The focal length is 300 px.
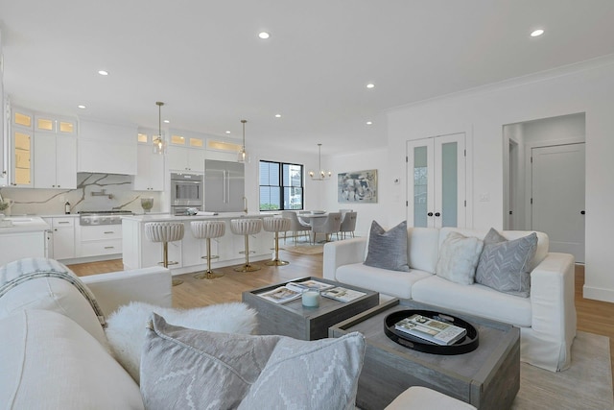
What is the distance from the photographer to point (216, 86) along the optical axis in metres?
4.05

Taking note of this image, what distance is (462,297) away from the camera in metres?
2.25

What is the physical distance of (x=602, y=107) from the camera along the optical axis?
11.2ft

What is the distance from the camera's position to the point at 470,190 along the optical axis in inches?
172

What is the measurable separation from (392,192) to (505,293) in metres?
3.12

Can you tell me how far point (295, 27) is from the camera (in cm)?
268

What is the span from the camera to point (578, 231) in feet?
16.8

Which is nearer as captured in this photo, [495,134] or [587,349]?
[587,349]

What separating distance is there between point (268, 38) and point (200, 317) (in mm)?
2769

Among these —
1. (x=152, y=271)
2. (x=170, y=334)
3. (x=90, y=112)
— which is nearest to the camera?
(x=170, y=334)

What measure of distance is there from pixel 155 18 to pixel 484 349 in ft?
10.9

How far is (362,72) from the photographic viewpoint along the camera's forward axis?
11.8 ft

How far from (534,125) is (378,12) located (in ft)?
15.5

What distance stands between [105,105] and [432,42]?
475 centimetres

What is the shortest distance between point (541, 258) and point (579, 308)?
1.45 meters

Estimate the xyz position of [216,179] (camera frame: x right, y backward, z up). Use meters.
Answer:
(-2.15, -7.10, 0.61)

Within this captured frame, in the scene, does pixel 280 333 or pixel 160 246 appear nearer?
pixel 280 333

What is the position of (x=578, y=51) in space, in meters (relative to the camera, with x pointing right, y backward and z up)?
(2.83, -3.12, 1.60)

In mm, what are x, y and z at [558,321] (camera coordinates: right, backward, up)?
(1598, -1900, -736)

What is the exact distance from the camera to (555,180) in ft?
17.6

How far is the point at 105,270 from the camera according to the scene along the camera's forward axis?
16.0 feet

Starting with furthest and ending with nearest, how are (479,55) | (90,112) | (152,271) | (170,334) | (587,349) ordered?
(90,112), (479,55), (587,349), (152,271), (170,334)

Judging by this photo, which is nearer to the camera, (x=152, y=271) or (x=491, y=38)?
(x=152, y=271)
